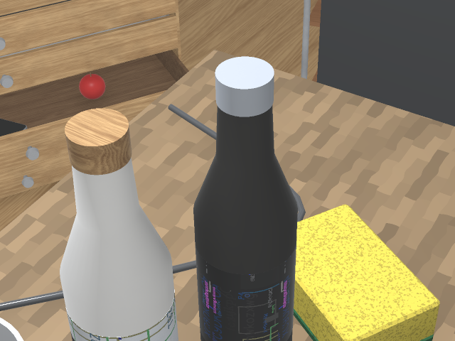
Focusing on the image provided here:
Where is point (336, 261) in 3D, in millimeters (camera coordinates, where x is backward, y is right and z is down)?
(-616, 75, 63)

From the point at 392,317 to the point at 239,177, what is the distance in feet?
0.552

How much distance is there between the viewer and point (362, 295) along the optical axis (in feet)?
1.941

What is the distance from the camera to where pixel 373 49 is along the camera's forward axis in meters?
1.125

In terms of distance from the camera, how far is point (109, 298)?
1.491ft

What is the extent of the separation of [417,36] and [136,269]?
2.350 ft

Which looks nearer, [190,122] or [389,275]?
[389,275]

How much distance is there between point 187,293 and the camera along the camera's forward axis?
64.9 centimetres

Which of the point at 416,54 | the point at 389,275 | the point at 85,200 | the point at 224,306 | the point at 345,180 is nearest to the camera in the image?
the point at 85,200

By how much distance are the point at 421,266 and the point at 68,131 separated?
1.125 feet

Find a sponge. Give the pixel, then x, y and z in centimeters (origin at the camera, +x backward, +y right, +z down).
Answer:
[356, 284], at (-59.9, 8.7, 7.7)

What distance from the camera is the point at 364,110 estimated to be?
2.688ft

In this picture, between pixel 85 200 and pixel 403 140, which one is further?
pixel 403 140

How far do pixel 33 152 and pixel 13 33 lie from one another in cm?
25.4

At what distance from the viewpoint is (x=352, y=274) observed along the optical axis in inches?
23.88

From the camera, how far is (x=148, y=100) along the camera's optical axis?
1946 mm

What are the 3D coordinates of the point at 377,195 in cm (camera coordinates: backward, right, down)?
(-72.8, 12.2, 2.1)

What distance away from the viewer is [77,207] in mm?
442
